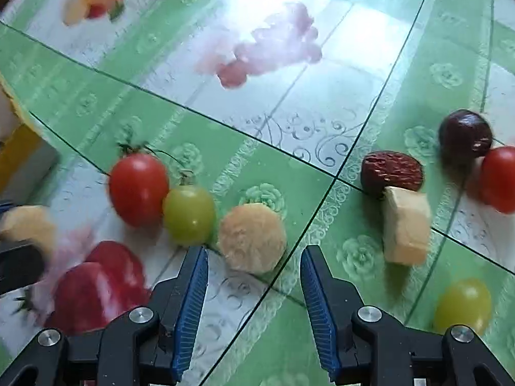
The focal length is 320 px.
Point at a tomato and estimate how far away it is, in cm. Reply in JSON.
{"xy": [139, 180], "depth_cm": 13.7}
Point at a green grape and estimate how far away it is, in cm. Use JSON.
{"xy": [465, 302], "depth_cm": 9.3}
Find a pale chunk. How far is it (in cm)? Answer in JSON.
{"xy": [406, 210], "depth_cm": 10.5}
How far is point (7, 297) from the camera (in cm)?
14.8
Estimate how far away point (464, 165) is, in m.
0.135
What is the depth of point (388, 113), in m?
0.155
